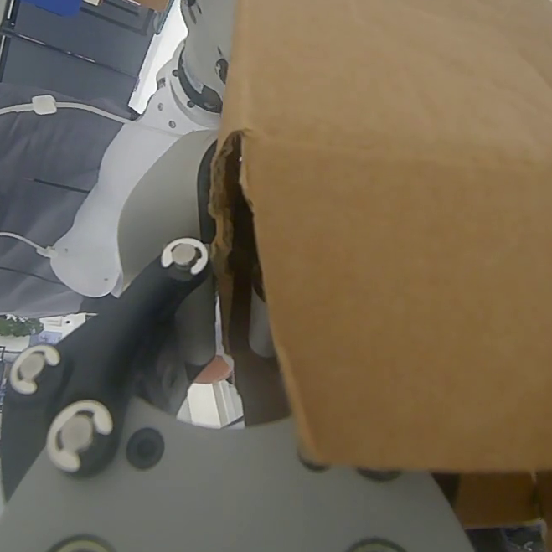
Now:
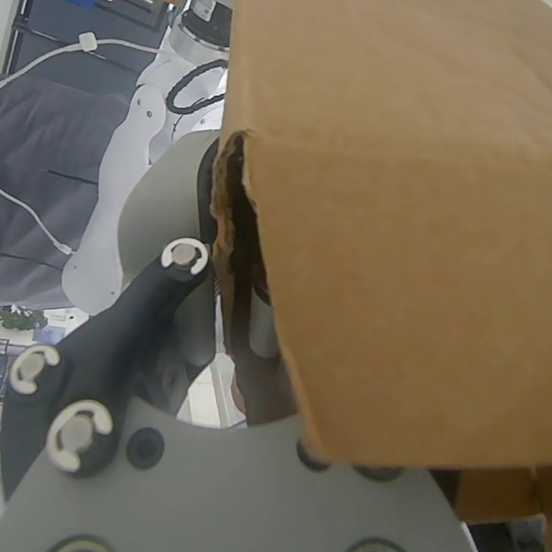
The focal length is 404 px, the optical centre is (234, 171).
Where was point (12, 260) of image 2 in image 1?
[1, 272]
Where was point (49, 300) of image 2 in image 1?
[42, 308]
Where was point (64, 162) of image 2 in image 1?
[50, 171]
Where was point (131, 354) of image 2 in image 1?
on the gripper
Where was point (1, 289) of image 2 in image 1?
out of view
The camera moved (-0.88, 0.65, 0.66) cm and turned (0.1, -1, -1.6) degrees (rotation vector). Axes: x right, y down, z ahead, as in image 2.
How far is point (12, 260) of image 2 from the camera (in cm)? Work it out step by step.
Same point in image 1: (1, 272)
Lens distortion: small
Without the rotation = (1, 272) rotated by (-0.1, 1, 1.6) degrees = (8, 265)
Parallax in y = 265 - 260 = 5 px, too small to triangulate
Depth by eye ≈ 69.1 cm
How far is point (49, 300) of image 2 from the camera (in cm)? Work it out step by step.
Same point in image 1: (42, 308)
Lens distortion: small
Without the rotation = (42, 308) rotated by (-0.1, 1, 1.6) degrees = (47, 302)
Parallax in x = 47 - 49 = -2 px, too small to triangulate
Depth by eye ≈ 75.2 cm
